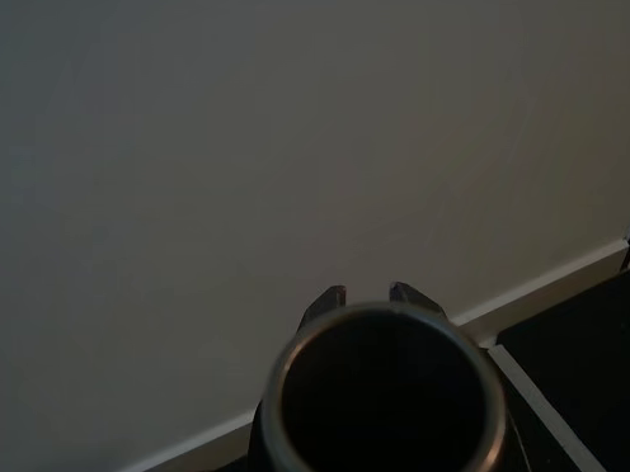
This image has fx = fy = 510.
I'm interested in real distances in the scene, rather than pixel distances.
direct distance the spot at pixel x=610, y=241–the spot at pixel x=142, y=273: 64.4 cm
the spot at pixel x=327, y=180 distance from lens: 40.7 cm
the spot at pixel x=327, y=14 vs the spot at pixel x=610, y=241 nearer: the spot at pixel x=327, y=14
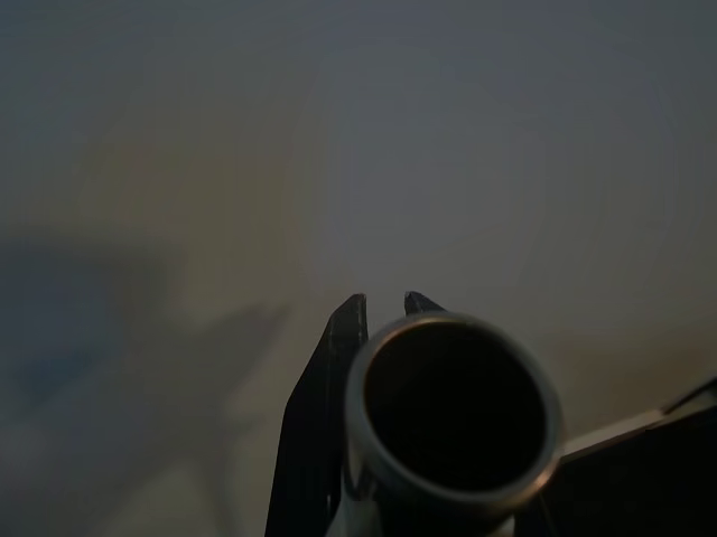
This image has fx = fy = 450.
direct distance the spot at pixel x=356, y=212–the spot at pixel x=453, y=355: 11.1 cm
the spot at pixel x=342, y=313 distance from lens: 9.7 cm
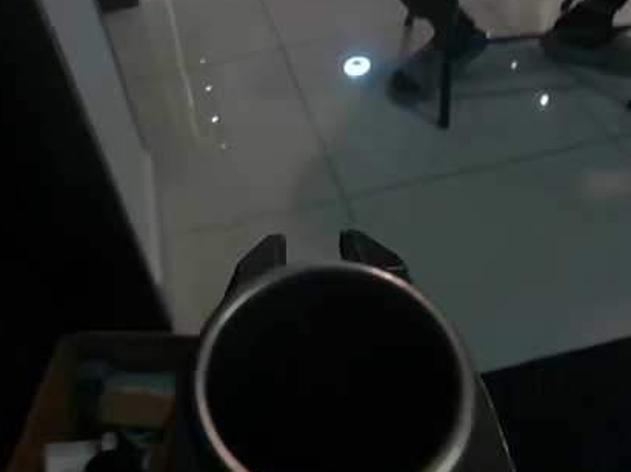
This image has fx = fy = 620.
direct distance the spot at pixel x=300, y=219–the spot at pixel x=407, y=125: 25.8 cm
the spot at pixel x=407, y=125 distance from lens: 101.2 cm
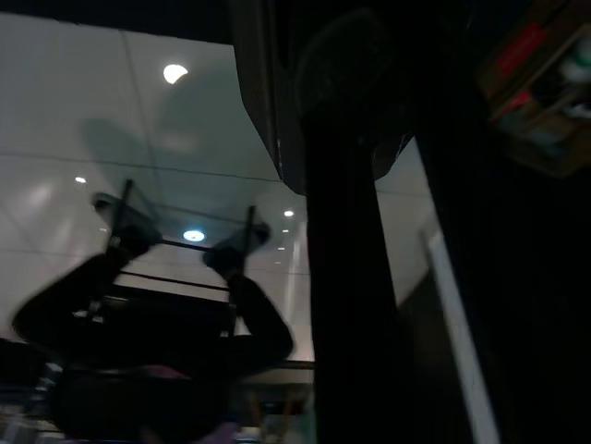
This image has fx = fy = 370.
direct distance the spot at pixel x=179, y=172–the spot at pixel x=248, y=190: 17.3 cm
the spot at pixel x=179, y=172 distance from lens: 88.4 cm
